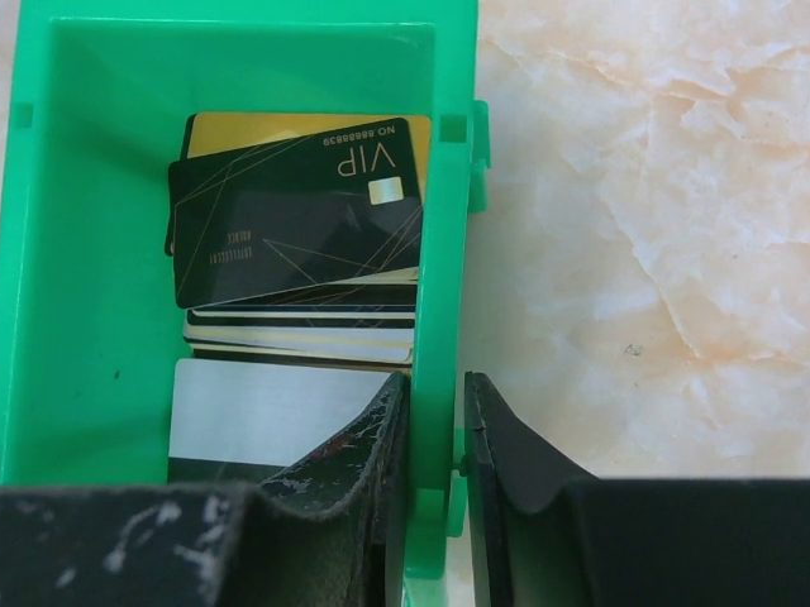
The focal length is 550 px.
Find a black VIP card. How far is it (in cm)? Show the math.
Position in the image: (298, 209)
Endpoints: (278, 142), (306, 286)
Apparent size = sqrt((306 - 278)^2 + (286 - 142)^2) = 147 px
Real size ≈ 5.0 cm
Distance from the camera = focal length * real size / apparent size = 550 * 5.0 / 147 = 18.7 cm
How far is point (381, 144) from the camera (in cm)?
18.1
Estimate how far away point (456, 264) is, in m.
0.13
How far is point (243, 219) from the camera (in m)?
0.18
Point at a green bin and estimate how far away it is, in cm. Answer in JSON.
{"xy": [127, 63], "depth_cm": 15.4}
